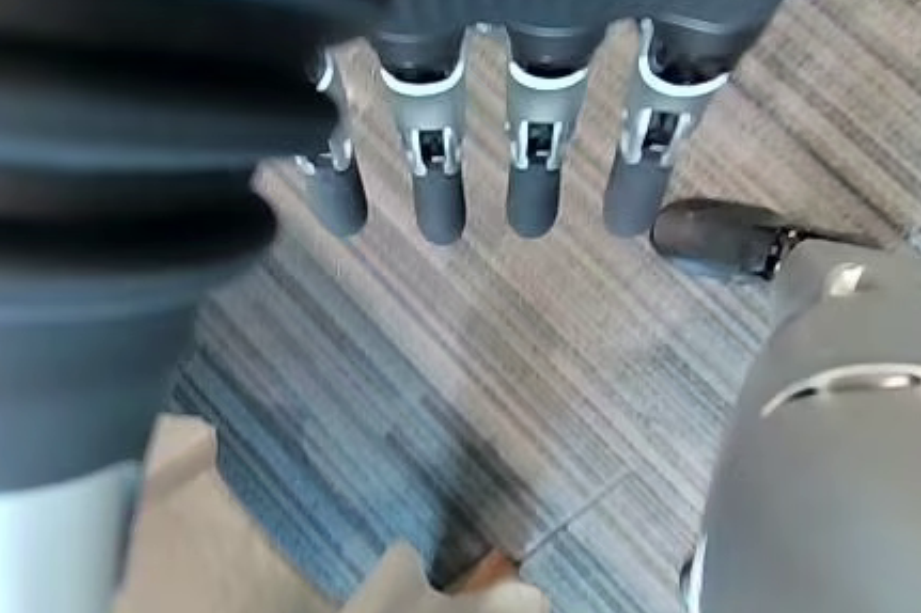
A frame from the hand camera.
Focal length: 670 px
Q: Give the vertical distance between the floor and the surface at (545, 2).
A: 23.4 inches
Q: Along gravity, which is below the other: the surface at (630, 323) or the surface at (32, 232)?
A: The surface at (630, 323)
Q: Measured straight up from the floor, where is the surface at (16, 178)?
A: 25.4 inches
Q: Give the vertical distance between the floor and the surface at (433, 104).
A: 21.6 inches
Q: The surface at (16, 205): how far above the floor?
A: 25.4 inches
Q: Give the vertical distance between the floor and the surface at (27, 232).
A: 25.3 inches
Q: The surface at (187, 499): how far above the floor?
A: 12.4 inches
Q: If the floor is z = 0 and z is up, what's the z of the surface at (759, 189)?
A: 0.0 inches
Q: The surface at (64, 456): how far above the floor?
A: 25.0 inches
